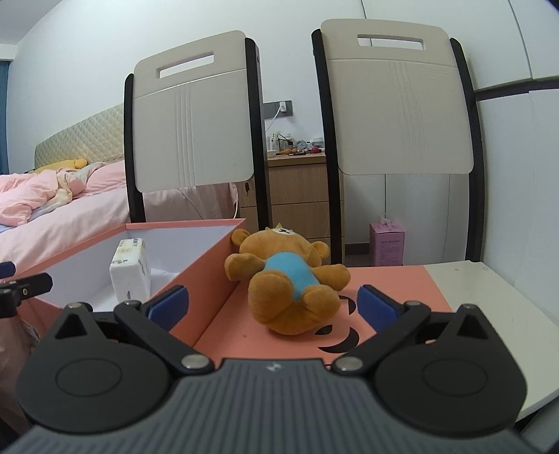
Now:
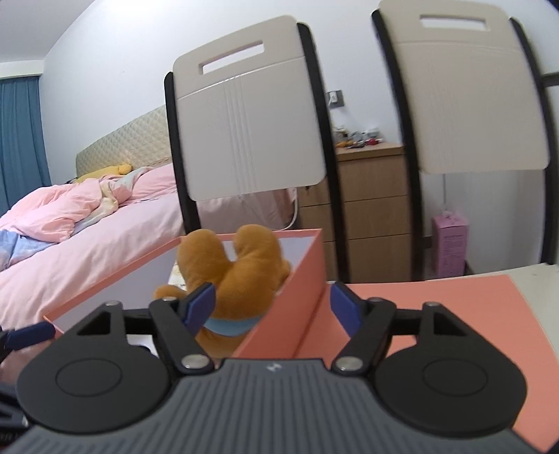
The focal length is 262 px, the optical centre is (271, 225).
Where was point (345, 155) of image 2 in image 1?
[284, 160]
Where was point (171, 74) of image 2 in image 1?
[132, 76]
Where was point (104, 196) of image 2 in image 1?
[60, 187]
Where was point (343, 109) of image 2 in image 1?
[292, 119]
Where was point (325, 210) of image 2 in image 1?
hidden
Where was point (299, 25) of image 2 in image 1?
[246, 40]
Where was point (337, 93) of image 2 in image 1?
[287, 103]
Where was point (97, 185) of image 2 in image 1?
[54, 176]
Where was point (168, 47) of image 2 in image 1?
[135, 46]
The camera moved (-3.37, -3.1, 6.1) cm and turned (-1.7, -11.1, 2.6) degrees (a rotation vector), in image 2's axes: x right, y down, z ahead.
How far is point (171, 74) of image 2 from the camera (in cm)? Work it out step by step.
Same point in image 1: (132, 76)
Lens distortion: too large to triangulate
Depth by eye ≈ 48.5 cm
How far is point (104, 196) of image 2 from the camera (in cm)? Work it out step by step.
Same point in image 1: (60, 187)
Lens distortion: too large to triangulate
Depth by eye ≈ 94.2 cm
